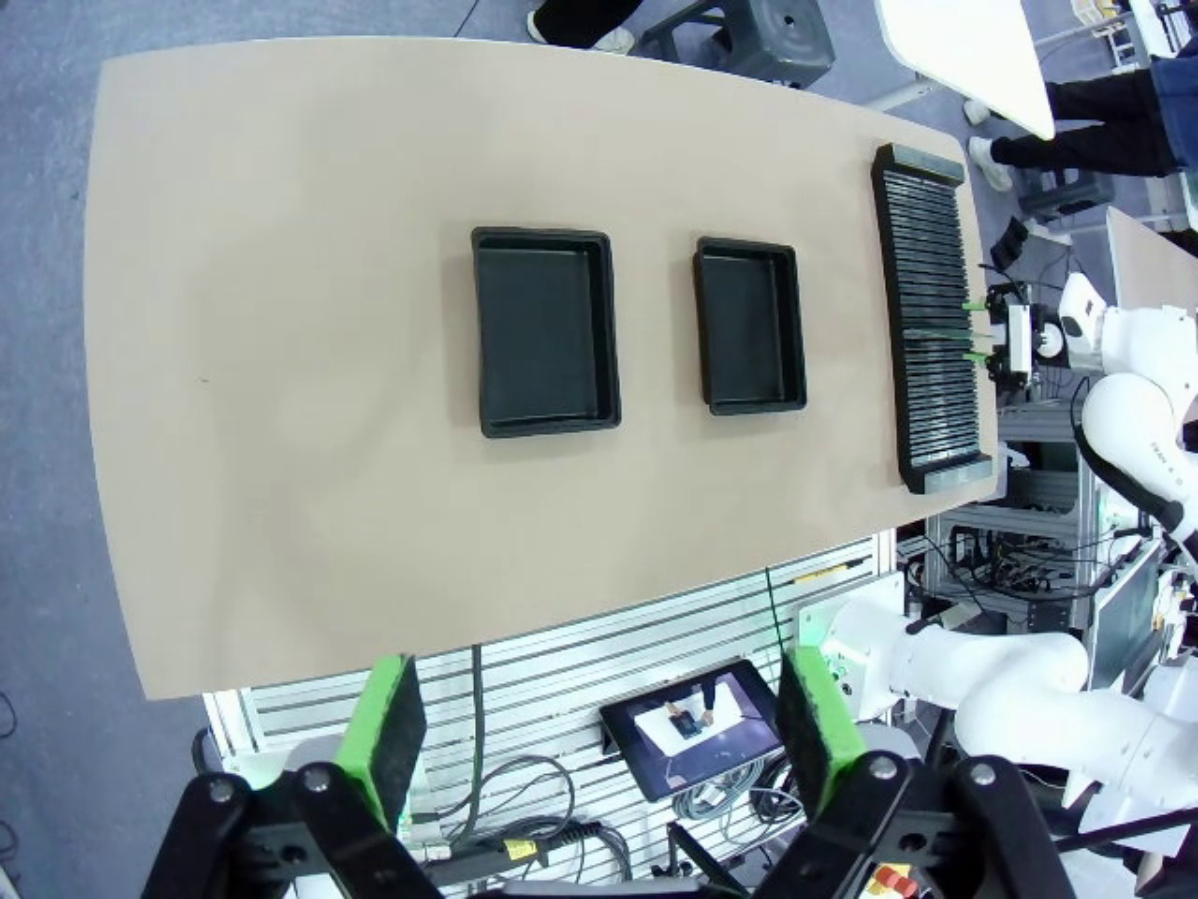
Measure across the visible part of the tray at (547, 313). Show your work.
Real span: about 12.8 cm
Edges: (480, 333), (613, 327)
Apparent span = sqrt((613 - 480)^2 + (333 - 327)^2) = 133 px
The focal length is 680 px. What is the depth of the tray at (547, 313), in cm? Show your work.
Distance = focal length * real span / apparent span = 680 * 12.8 / 133 = 65.4 cm
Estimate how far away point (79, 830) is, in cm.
108.8
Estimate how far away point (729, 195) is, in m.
0.723
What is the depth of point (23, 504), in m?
1.044
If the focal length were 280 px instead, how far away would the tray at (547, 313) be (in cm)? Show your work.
Distance = focal length * real span / apparent span = 280 * 12.8 / 133 = 26.9 cm
